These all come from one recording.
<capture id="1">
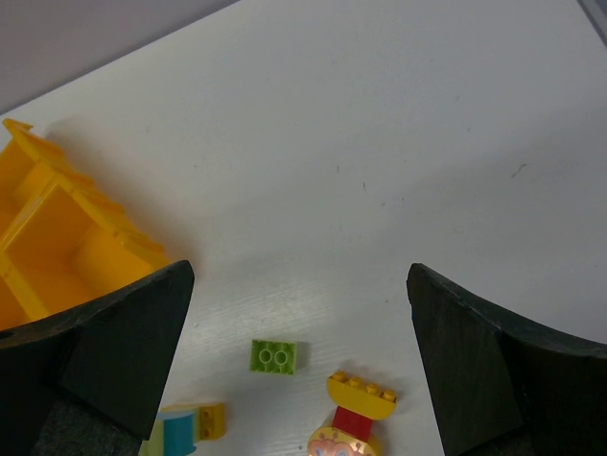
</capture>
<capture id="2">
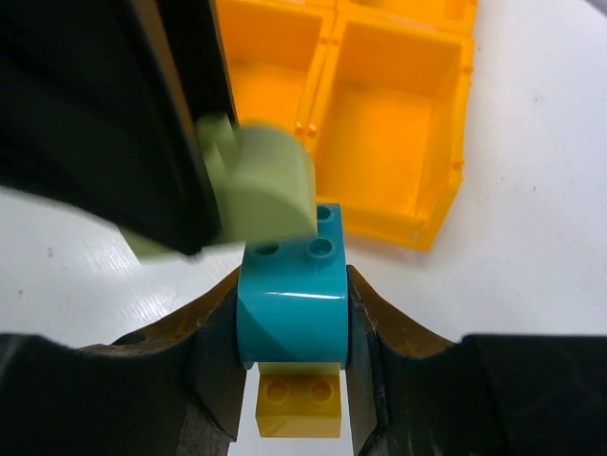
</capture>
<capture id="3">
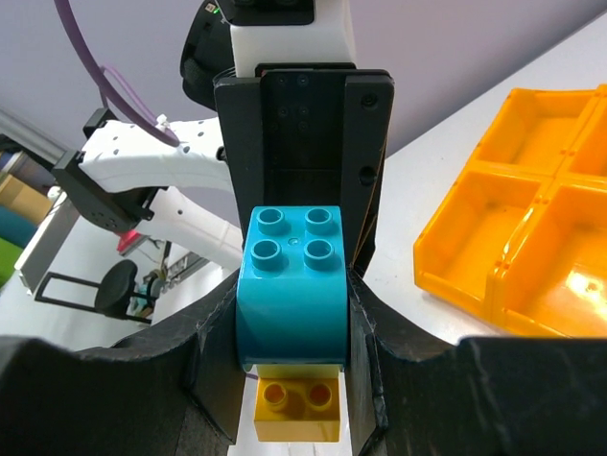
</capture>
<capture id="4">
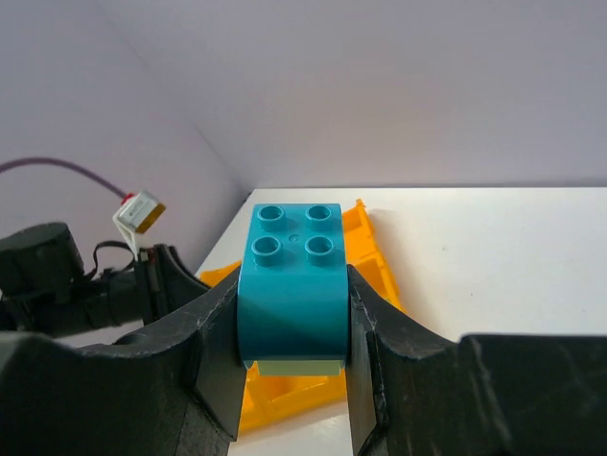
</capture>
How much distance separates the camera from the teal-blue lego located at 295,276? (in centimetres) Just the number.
11

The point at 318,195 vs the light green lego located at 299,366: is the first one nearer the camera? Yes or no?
no

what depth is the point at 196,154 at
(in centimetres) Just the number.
97

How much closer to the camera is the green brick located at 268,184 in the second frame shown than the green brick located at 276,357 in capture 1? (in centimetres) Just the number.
29

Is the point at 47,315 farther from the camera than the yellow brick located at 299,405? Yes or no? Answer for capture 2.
yes

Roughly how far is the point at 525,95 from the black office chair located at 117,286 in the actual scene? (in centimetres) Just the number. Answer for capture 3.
193

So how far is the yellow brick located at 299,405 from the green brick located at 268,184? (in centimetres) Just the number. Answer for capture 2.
8

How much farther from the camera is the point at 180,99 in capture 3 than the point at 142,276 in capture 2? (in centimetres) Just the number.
35

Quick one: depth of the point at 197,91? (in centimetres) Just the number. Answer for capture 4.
84

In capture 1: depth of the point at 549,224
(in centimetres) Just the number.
34

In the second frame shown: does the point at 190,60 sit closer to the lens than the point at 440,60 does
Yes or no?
yes

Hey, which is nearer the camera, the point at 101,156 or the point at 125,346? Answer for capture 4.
point at 125,346

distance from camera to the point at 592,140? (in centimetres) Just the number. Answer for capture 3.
43

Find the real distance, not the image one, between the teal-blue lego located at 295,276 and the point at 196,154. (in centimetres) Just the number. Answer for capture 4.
92

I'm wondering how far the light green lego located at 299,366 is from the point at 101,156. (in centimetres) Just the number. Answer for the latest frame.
82

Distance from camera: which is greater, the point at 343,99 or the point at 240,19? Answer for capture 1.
point at 240,19

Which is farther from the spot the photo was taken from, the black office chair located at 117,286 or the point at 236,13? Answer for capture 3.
black office chair located at 117,286

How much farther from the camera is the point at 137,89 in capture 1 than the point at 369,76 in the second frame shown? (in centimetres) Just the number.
17

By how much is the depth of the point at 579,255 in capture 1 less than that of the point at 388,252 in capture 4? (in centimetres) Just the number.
35

